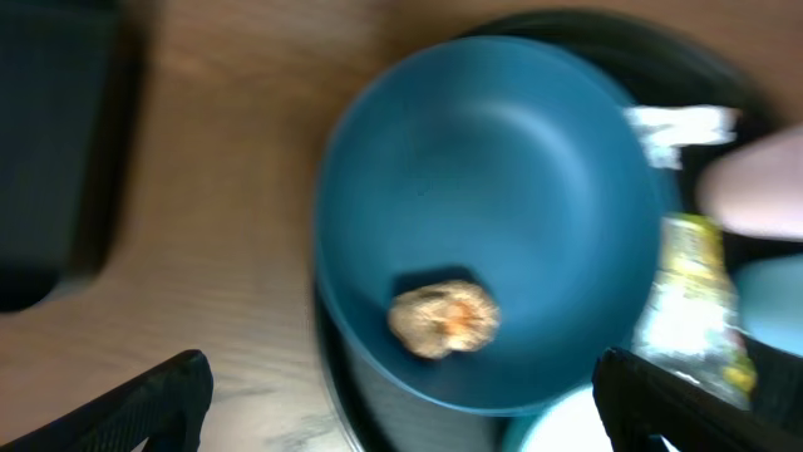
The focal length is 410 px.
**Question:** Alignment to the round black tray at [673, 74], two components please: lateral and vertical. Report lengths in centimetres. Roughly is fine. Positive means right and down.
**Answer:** (+20, -4)

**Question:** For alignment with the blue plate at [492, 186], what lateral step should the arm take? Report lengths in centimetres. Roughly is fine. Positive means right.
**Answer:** +6

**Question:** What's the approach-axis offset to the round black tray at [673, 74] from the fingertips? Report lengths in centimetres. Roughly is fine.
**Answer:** 24

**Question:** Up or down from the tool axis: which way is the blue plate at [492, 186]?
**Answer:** down

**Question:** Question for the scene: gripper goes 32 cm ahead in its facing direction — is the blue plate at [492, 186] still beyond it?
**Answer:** No

